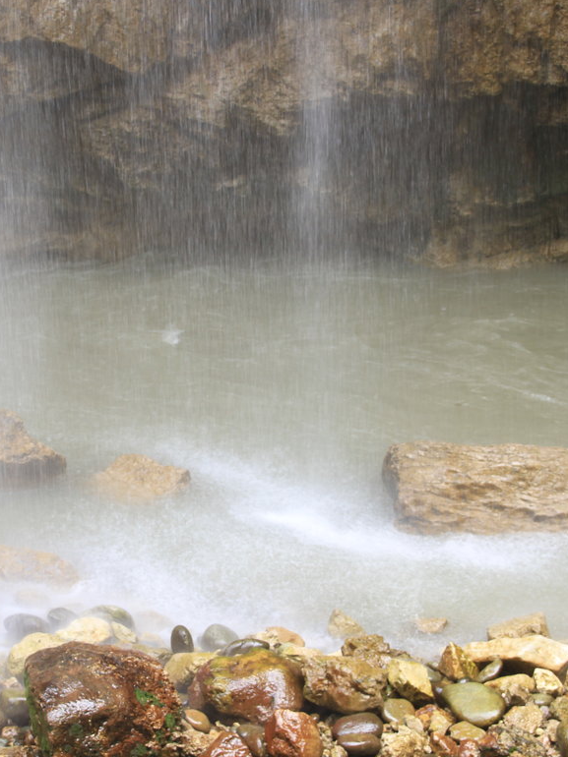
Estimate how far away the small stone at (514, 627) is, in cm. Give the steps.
Edges: (486, 629), (548, 626)
Physical size: about 25.3 cm
Apparent size = sqrt((548 - 486)^2 + (629 - 626)^2) = 62 px
Focal length: about 950 px
Depth = focal length * physical size / apparent size = 950 * 25.3 / 62 = 387.7 cm
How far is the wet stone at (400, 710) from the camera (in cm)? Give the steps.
Edges: (380, 710), (415, 710)
Physical size: about 12.5 cm
Apparent size = 415 - 380 = 35 px
Depth = focal length * physical size / apparent size = 950 * 12.5 / 35 = 339.3 cm
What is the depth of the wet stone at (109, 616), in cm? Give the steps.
Edges: (88, 610), (134, 626)
Physical size: about 21.2 cm
Apparent size = sqrt((134 - 88)^2 + (626 - 610)^2) = 49 px
Depth = focal length * physical size / apparent size = 950 * 21.2 / 49 = 411.0 cm
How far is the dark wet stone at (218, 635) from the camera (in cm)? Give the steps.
Edges: (198, 638), (239, 638)
Physical size: about 16.9 cm
Apparent size = 239 - 198 = 41 px
Depth = focal length * physical size / apparent size = 950 * 16.9 / 41 = 391.6 cm
